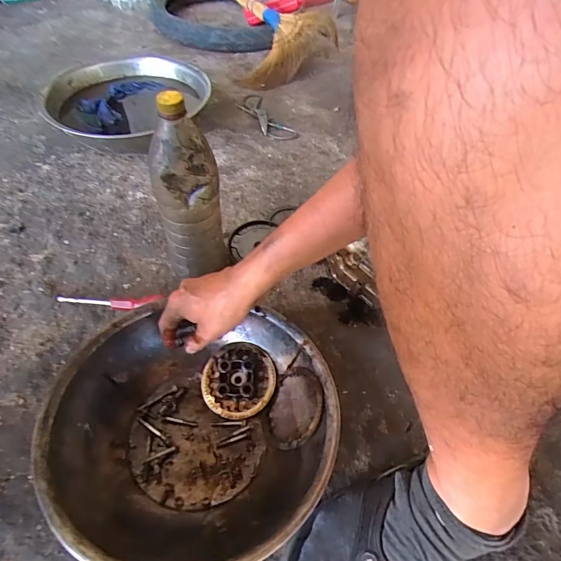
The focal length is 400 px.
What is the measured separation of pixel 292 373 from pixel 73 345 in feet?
1.075

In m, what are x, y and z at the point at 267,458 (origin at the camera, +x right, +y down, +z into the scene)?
(-0.016, 0.217, 0.483)

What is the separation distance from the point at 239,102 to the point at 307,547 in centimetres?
100.6

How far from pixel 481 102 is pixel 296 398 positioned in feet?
1.495

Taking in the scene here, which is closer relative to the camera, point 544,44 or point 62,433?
point 544,44

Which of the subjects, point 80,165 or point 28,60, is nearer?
point 80,165

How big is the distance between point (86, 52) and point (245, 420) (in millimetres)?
1236

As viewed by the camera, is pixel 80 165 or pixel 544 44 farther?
pixel 80 165

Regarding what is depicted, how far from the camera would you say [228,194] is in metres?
0.817

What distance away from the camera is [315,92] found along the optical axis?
3.606ft

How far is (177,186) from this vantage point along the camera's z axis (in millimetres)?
493

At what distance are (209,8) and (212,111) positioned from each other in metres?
0.715

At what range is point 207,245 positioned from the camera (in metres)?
0.583

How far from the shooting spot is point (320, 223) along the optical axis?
407 millimetres

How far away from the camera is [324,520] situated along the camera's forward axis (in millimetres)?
420

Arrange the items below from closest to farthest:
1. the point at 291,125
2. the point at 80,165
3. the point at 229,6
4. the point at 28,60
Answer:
the point at 80,165 → the point at 291,125 → the point at 28,60 → the point at 229,6

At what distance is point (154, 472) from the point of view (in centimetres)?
47.7

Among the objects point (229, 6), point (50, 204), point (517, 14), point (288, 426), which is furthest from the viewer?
point (229, 6)

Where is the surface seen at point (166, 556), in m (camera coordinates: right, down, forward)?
(-0.110, 0.266, 0.383)

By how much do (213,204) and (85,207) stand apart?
378mm

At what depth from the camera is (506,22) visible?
0.101 m

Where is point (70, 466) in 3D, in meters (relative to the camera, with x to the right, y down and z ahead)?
(-0.227, 0.201, 0.430)

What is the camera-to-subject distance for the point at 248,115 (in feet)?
3.359
